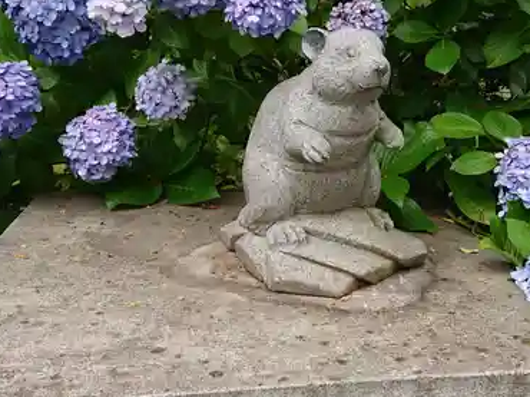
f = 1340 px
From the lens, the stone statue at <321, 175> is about 201.8 centimeters away.
